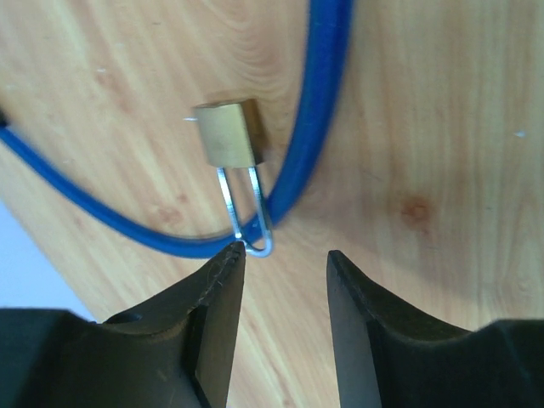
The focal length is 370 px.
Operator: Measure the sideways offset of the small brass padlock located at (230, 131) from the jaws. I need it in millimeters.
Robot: 21 mm left
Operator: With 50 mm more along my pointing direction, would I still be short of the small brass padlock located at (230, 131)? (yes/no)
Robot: No
